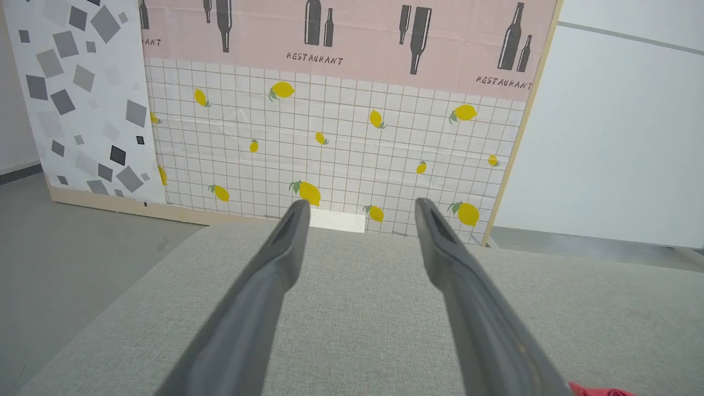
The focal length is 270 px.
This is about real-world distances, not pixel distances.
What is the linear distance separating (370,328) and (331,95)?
0.725 m

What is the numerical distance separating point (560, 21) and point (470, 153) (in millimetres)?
569

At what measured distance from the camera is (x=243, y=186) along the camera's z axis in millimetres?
998

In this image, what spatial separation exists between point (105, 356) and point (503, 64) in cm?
103.8

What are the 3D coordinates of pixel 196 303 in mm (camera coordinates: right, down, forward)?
(-185, 138, 313)

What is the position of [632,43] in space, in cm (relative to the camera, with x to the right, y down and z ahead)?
(100.9, -52.2, 90.1)

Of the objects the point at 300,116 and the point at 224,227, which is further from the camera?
the point at 300,116

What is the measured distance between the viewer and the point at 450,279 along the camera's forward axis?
7.5 centimetres

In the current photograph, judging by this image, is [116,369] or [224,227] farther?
[224,227]

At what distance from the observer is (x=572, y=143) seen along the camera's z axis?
41.02 inches

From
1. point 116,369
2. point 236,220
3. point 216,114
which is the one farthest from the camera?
point 236,220

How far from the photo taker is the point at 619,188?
3.604 ft

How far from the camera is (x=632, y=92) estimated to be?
37.82 inches

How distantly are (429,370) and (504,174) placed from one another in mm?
821

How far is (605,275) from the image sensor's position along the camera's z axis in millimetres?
438

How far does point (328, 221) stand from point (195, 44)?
70.8cm

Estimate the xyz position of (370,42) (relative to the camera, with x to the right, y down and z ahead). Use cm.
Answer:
(5.7, -43.4, 79.2)

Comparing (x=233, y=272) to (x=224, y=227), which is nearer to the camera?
(x=233, y=272)

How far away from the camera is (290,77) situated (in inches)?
33.13

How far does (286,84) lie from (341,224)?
49.4 centimetres

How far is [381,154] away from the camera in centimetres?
91.7

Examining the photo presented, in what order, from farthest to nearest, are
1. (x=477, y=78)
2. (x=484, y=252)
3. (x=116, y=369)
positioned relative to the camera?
(x=477, y=78) → (x=484, y=252) → (x=116, y=369)

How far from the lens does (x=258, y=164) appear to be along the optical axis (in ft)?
3.153
